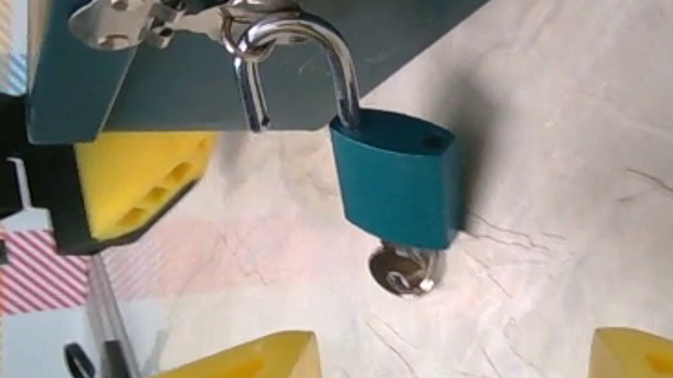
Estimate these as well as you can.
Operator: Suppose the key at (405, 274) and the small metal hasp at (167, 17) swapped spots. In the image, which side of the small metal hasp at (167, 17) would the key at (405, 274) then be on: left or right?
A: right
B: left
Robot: B
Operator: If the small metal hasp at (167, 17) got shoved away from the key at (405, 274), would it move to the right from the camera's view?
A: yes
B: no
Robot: B
